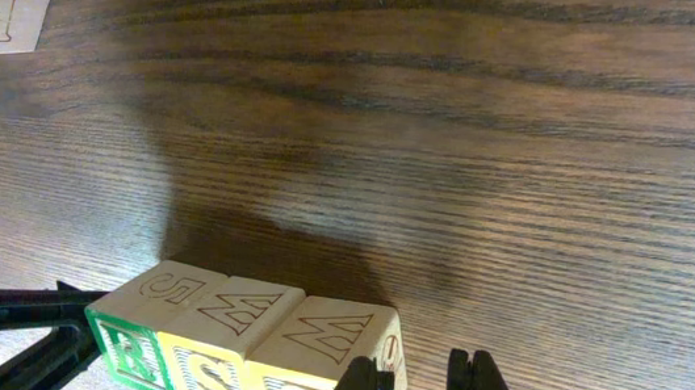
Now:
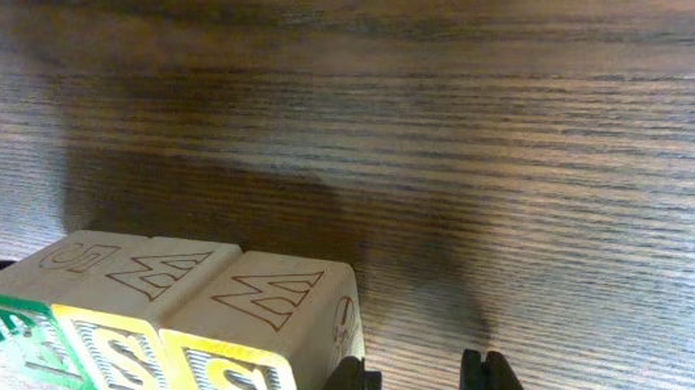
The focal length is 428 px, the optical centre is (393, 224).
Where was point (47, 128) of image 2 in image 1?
[157, 173]
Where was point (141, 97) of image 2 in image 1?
[245, 152]
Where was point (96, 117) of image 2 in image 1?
[202, 166]
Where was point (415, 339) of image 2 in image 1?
hidden
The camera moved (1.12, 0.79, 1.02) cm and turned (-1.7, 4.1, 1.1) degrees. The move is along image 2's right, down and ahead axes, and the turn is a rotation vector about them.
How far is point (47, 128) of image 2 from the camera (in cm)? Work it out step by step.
In image 1: (157, 173)
Lens distortion: small
With the camera's turn undone = (157, 173) rotated by (1.7, -4.1, -1.1) degrees = (113, 163)
Disparity in x = 113 − 47 = 66 px
Pixels from centre = 113 − 393 = -280 px
Depth = (focal length × move right − pixels from centre × move ahead) / disparity = (428 × 1.12 − (-280) × 1.02) / 66 = (479.36 − (-285.6)) / 66 = 764.96 / 66 = 11.6 cm
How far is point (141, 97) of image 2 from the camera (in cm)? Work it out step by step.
In image 1: (245, 152)
Lens distortion: small
With the camera's turn undone = (245, 152) rotated by (1.7, -4.1, -1.1) degrees = (207, 140)
Disparity in x = 207 − 141 = 66 px
Pixels from centre = 207 − 393 = -186 px
Depth = (focal length × move right − pixels from centre × move ahead) / disparity = (428 × 1.12 − (-186) × 1.02) / 66 = (479.36 − (-189.72)) / 66 = 669.08 / 66 = 10.1 cm
